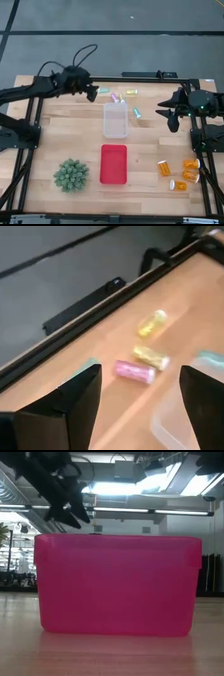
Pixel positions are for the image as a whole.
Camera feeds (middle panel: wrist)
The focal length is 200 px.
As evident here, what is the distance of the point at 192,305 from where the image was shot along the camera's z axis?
454 mm

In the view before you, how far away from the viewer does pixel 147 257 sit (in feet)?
1.753

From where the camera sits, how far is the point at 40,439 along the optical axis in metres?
0.047

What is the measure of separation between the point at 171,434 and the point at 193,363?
4.31 inches

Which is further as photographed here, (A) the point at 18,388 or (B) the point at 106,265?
(B) the point at 106,265

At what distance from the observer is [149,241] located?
6.907 feet

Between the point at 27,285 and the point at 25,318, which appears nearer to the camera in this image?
the point at 25,318

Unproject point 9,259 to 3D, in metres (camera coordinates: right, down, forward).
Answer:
(-0.830, -0.636, 1.669)

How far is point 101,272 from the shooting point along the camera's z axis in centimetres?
171.7

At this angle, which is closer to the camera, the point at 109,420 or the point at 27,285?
the point at 109,420

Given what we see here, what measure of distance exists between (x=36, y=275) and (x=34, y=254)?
0.830 ft

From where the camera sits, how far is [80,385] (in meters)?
0.079

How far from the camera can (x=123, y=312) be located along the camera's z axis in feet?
1.343

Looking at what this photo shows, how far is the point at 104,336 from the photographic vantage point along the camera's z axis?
1.211 feet

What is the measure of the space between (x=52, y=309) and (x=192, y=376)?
56.60 inches

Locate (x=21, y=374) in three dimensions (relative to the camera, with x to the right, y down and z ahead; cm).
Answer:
(-13.3, 5.4, 30.4)

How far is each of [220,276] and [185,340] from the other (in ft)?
0.908
